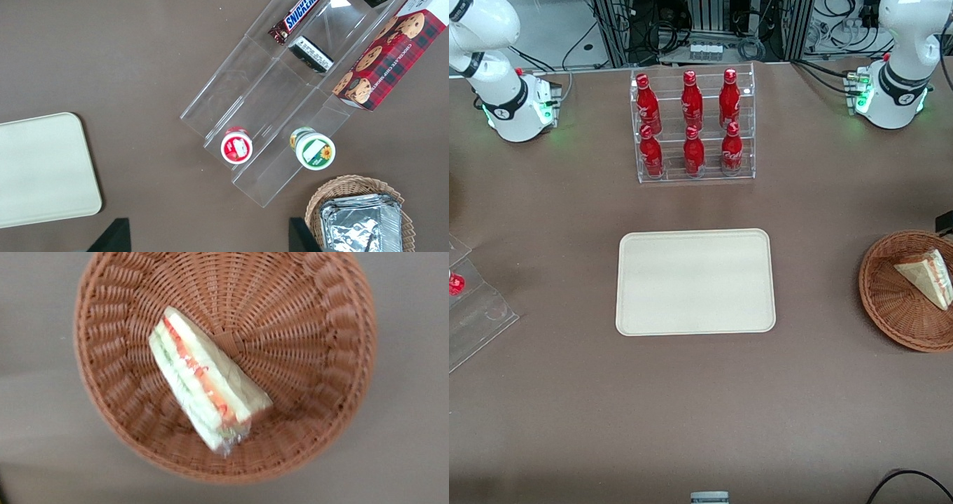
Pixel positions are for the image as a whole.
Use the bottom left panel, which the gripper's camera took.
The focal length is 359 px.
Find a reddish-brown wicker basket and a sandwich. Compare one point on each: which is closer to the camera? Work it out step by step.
Reddish-brown wicker basket: pixel (314, 303), depth ≈ 37.0 cm
Sandwich: pixel (208, 381), depth ≈ 31.2 cm
Depths: 31.2 < 37.0
Answer: sandwich
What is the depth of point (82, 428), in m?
0.44
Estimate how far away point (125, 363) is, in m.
0.40
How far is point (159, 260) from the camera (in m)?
0.36
